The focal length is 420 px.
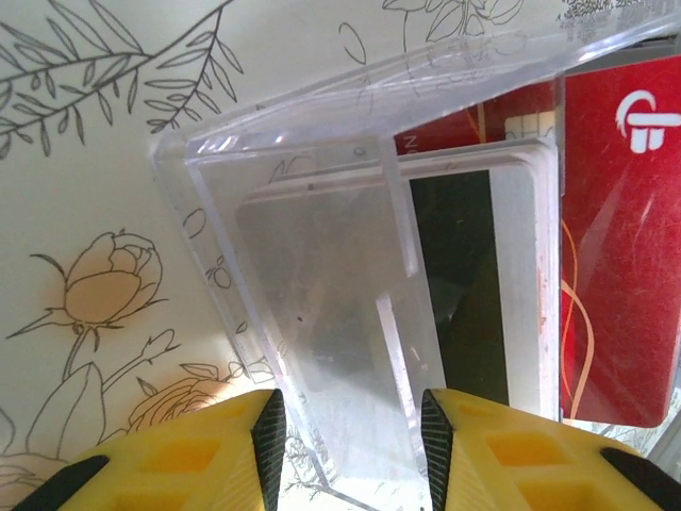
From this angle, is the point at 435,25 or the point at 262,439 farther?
the point at 435,25

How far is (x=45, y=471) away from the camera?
0.261 ft

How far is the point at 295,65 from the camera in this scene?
0.302 feet

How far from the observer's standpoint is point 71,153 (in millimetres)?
70

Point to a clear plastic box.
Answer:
(310,266)

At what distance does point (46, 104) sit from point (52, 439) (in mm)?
62

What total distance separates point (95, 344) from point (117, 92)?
0.047 meters

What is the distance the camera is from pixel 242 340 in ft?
0.327

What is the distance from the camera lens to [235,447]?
0.064 metres

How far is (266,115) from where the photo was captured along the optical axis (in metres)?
0.090

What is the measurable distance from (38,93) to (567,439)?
10.1 cm

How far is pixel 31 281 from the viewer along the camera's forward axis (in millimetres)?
71

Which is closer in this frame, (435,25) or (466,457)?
(466,457)

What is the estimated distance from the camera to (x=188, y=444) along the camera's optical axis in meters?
0.069

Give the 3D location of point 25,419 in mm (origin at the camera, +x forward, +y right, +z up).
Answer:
(75, -59, -30)

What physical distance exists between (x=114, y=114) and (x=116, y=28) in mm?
14

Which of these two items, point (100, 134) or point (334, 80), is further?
point (334, 80)

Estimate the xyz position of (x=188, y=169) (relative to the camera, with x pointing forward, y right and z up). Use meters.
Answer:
(0.083, -0.031, 0.017)
